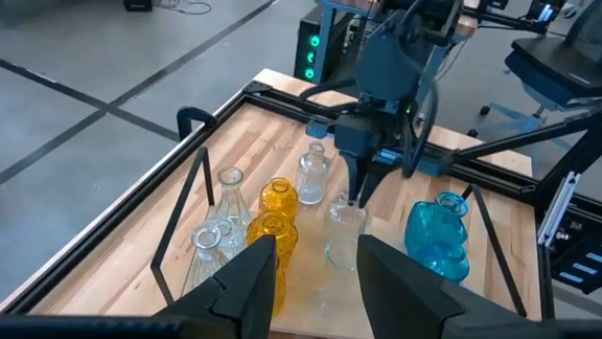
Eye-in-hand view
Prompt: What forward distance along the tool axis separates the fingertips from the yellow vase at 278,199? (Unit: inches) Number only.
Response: 14.9

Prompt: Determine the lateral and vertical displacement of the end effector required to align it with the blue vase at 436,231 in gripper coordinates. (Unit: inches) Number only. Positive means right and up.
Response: [8.0, -6.7]

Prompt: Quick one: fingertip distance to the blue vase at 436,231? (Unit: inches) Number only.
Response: 17.2

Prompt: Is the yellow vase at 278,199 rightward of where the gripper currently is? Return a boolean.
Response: false

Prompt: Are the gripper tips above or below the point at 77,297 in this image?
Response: above

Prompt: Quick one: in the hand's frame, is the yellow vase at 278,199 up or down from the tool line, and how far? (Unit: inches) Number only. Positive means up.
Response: -5.1

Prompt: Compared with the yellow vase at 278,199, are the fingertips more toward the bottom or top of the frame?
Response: bottom

